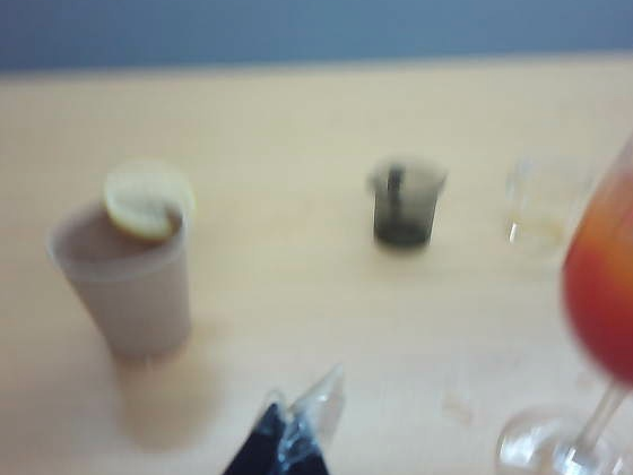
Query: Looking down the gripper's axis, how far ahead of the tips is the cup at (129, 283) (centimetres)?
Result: Approximately 16.3 centimetres.
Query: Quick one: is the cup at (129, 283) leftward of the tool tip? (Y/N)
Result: Y.
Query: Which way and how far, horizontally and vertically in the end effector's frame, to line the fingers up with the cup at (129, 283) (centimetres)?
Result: Left by 10.4 centimetres and down by 8.7 centimetres.
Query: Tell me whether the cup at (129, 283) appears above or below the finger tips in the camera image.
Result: Above.
